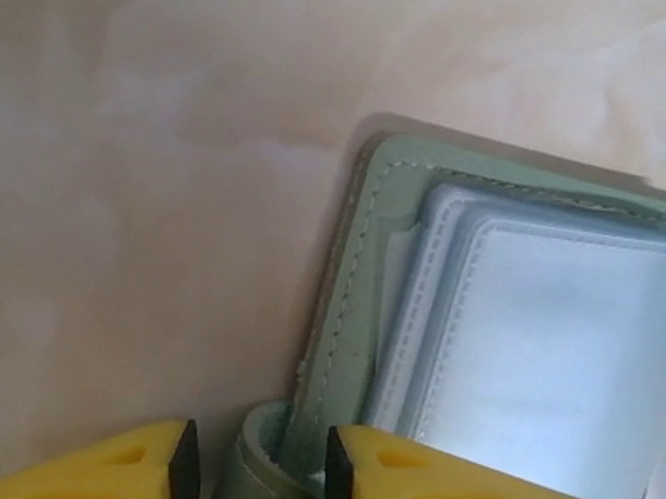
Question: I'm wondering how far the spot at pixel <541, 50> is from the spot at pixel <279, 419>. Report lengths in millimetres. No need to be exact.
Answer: It's about 66 millimetres.

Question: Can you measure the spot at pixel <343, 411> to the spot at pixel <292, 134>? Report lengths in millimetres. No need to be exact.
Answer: About 41 millimetres, straight-line.

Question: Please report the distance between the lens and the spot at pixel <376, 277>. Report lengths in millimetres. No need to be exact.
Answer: It's roughly 95 millimetres from the lens.

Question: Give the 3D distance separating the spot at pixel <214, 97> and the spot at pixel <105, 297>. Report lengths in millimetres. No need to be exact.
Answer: I get 29 millimetres.

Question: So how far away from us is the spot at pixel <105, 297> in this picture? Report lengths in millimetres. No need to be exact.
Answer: That's 81 millimetres.

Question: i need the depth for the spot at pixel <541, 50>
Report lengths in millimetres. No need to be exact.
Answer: Approximately 99 millimetres.

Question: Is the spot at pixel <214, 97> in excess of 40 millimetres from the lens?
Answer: Yes.

